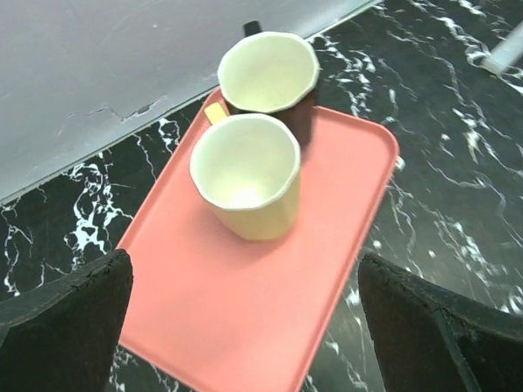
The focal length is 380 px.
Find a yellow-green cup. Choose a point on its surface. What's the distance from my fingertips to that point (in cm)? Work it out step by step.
Where the fingertips would meet: at (244, 259), depth: about 14.9 cm
Yellow-green cup: at (247, 175), depth: about 33.2 cm
Forward = object depth - fingertip depth = 33.2 - 14.9 = 18.3 cm
Right of the fingertips: about 0.0 cm
Down from the fingertips: about -5.1 cm
Straight-line distance = sqrt(forward^2 + right^2 + down^2) = sqrt(18.3^2 + 0.0^2 + (-5.1)^2) = 19.0 cm
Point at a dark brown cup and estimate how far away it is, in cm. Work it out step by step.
Position in the image: (268, 72)
Edge pixels: (223, 57), (315, 98)
Span in pixels = sqrt((315 - 223)^2 + (98 - 57)^2) = 101 px
Actual span: about 8.8 cm
Depth = focal length * actual span / span in pixels = 380 * 8.8 / 101 = 33.1 cm
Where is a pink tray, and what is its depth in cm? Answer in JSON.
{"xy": [236, 333], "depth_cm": 34.8}
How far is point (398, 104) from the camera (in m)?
0.408
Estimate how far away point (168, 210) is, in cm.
40.5
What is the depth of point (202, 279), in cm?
37.2
